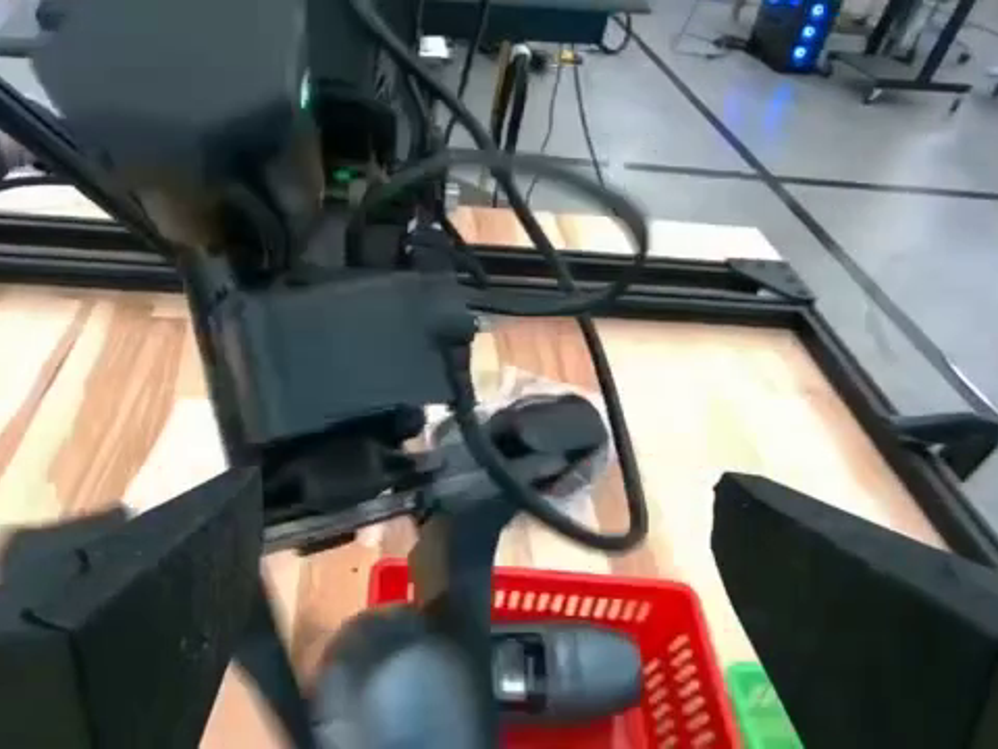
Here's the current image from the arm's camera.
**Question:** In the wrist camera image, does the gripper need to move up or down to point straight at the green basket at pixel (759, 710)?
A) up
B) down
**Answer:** B

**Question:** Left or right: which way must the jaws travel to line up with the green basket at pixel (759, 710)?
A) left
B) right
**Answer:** B

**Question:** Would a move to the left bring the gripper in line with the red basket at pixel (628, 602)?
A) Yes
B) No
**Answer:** B

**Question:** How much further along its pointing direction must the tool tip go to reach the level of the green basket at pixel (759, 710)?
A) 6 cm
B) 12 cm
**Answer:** B

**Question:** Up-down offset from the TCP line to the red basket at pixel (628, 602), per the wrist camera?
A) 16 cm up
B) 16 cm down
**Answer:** B

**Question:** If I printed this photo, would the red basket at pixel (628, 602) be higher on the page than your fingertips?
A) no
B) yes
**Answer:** A

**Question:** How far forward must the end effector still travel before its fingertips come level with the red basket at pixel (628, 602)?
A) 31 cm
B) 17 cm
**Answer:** B

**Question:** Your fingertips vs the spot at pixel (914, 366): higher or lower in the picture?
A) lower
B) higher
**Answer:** A

